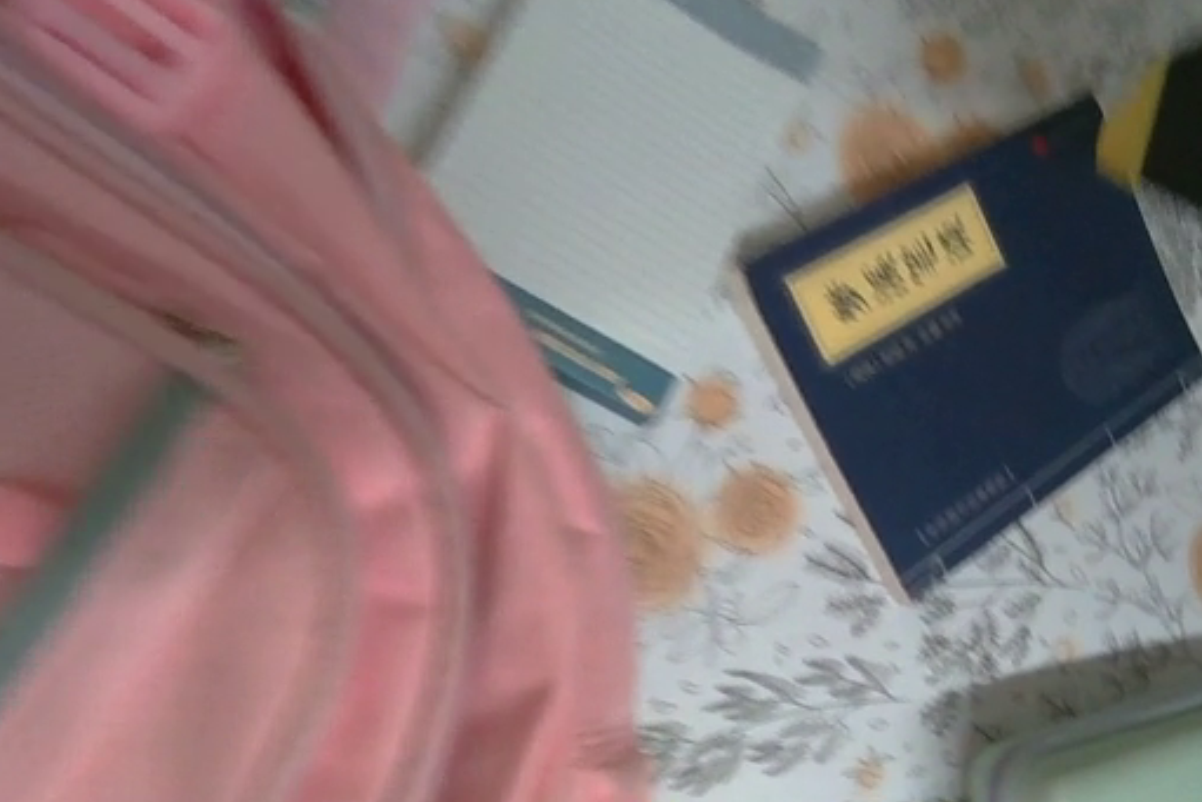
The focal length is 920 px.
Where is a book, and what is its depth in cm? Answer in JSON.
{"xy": [975, 330], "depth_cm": 33.7}
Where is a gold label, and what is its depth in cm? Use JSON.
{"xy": [906, 266], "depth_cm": 32.6}
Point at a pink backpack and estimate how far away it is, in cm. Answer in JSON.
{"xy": [306, 612], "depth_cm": 18.5}
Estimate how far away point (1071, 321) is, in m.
0.356
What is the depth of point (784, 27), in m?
0.311
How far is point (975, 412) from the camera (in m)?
0.333
